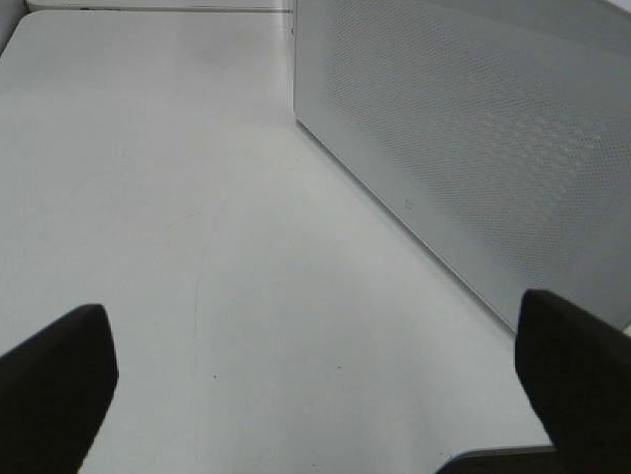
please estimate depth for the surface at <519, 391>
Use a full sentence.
The surface at <519, 391> has a depth from the camera of 374 mm.
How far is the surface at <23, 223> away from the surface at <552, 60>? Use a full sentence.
Going straight from the surface at <23, 223> to the surface at <552, 60> covers 427 mm.
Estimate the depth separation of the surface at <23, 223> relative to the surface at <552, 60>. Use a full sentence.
The distance from the camera to the surface at <23, 223> exceeds that to the surface at <552, 60> by 184 mm.
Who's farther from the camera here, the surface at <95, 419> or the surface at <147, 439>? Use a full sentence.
As for the surface at <95, 419> and the surface at <147, 439>, the farther away is the surface at <147, 439>.
